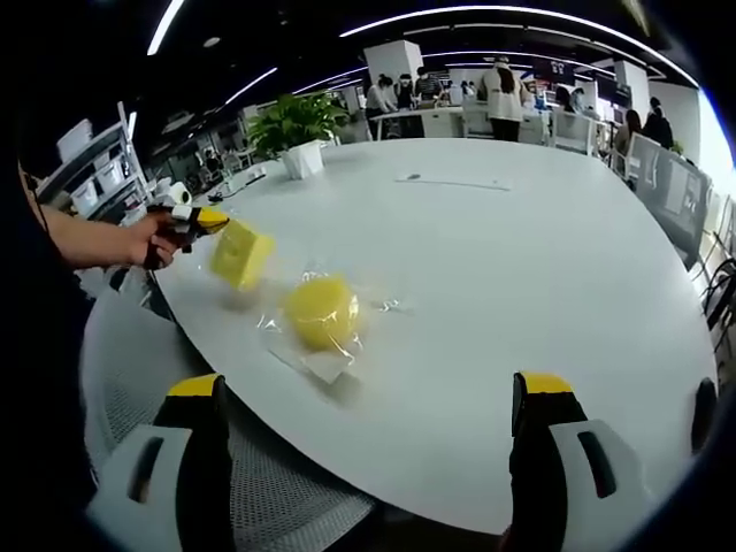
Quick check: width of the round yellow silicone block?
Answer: Somewhere near 7.2 centimetres.
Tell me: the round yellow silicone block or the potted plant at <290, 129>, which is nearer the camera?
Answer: The round yellow silicone block is in front.
